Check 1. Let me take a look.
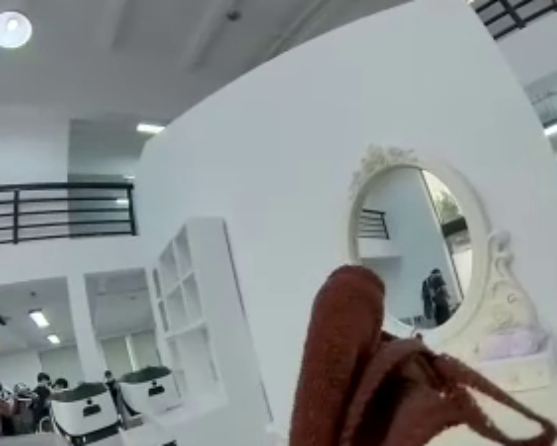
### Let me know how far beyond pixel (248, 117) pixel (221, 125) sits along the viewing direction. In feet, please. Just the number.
0.9

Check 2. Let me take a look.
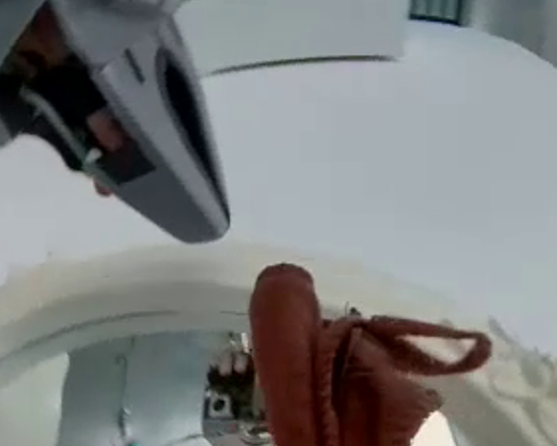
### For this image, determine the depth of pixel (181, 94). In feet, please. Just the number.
0.5

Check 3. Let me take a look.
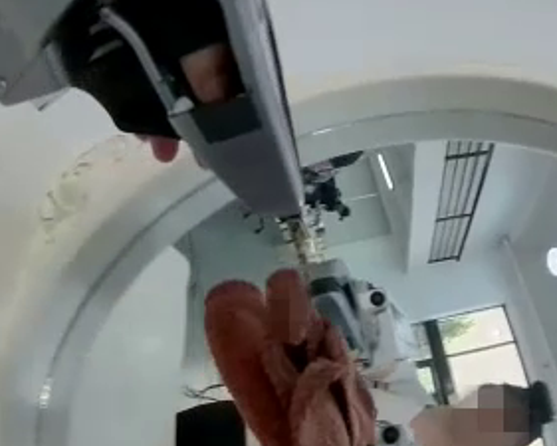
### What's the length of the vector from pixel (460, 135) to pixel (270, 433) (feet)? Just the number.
0.9

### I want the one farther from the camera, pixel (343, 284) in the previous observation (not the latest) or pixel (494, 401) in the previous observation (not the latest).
pixel (343, 284) in the previous observation (not the latest)

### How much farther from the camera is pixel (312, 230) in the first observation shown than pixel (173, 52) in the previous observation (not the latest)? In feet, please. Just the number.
3.8

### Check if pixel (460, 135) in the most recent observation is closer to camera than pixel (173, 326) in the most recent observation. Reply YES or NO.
YES

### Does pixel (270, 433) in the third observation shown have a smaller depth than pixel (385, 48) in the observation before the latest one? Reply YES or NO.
YES

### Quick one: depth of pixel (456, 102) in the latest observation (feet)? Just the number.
0.7

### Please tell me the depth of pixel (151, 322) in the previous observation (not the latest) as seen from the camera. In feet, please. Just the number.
0.8

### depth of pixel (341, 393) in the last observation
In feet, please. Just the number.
0.3

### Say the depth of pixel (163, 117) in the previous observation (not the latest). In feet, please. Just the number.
0.4

